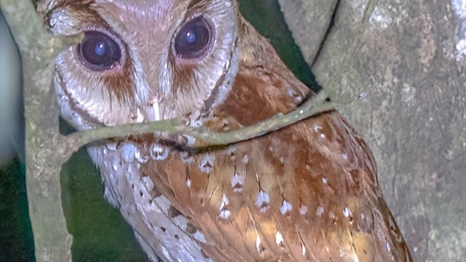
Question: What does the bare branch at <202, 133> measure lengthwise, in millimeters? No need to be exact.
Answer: 99

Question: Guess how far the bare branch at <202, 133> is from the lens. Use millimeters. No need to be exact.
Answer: 444

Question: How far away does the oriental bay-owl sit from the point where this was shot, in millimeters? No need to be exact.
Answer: 598

